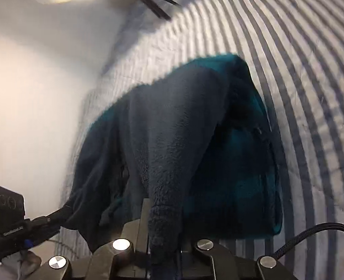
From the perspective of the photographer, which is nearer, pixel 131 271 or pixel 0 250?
pixel 131 271

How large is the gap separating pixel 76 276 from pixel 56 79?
2.886ft

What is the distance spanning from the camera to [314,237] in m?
0.13

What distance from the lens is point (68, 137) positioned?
2.437 ft

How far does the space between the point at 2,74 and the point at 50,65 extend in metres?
0.23

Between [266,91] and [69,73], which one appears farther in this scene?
[69,73]

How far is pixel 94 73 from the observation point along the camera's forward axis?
2.995 ft

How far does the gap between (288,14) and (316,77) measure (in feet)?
0.46

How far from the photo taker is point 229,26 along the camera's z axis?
1.081 feet

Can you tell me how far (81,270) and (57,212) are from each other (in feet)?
0.78

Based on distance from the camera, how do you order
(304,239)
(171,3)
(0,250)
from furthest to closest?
(171,3)
(0,250)
(304,239)

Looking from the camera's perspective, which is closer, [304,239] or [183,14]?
[304,239]

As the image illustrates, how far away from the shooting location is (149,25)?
2.169 ft

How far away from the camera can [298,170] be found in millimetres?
168

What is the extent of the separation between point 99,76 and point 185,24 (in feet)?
1.97

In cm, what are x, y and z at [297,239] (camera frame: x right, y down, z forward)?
(11.2, 8.4, 14.3)

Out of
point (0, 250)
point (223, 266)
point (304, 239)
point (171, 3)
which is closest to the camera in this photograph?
point (223, 266)

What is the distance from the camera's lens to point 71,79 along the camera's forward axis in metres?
0.81

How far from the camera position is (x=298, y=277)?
12.5 cm

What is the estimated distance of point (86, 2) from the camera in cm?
96.8

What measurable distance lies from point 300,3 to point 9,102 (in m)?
0.87

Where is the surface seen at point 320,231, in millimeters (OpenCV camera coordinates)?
(128, 74, 131)

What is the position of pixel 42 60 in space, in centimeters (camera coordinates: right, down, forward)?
(-53.8, -34.6, 71.3)
